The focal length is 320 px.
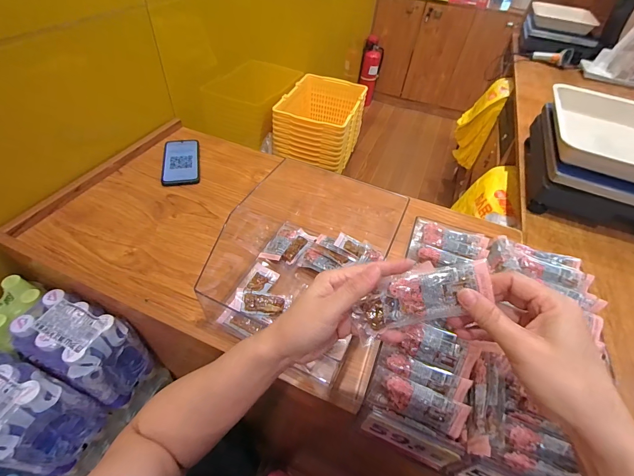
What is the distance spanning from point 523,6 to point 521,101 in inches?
54.75

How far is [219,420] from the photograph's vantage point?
306mm

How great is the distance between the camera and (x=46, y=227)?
1.908 feet

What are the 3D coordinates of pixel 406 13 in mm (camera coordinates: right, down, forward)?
(610, -1544, 2252)

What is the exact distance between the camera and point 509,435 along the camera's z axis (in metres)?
0.29

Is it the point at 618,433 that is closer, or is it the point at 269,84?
the point at 618,433

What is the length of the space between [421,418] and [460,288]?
0.474 ft

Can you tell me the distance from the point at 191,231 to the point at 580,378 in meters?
0.58

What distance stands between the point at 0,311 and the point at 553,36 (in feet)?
7.09

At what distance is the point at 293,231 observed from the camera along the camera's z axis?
0.59 m

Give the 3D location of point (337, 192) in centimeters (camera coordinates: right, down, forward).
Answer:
(4.4, -10.3, 72.6)

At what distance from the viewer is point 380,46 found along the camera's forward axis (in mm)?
2417

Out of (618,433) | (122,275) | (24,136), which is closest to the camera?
(618,433)

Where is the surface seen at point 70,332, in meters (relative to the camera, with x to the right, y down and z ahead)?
(-0.380, 0.146, 0.471)

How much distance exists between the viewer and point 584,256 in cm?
65.4

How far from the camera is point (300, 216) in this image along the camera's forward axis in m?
0.64

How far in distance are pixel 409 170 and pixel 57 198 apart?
74.59 inches

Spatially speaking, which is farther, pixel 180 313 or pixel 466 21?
pixel 466 21

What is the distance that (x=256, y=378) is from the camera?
28.9 centimetres

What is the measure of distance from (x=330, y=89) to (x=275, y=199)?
3.534 ft

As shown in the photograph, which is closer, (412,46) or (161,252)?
(161,252)

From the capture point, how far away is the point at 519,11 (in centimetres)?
202.5

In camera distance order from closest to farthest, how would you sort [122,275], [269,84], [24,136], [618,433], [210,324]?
[618,433], [210,324], [122,275], [24,136], [269,84]
